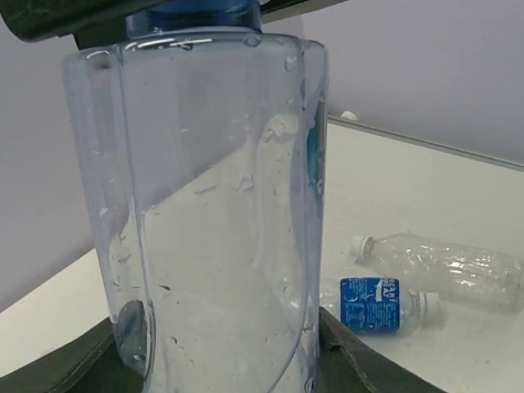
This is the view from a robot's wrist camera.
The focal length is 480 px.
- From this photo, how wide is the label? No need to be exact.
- About 0.07 m.
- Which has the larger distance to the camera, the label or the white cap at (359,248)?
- The white cap.
